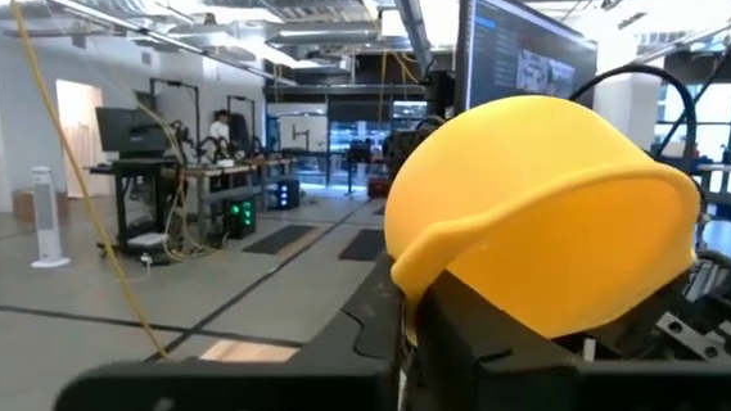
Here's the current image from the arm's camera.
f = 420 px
Comparing how far the spot at pixel 546,21 and the spot at pixel 347,80 are from the camera, the farther is the spot at pixel 347,80.
Measured from the camera, the spot at pixel 212,233 is 4.56 m away.
The 3D distance between the spot at pixel 546,21 and the spot at pixel 212,233 comes to 4.21 m.
Along the optical axis, the spot at pixel 348,145 is offset behind the spot at pixel 96,9 by 1.51 m.
The distance from the camera to the spot at pixel 149,204 is 4.20 m.
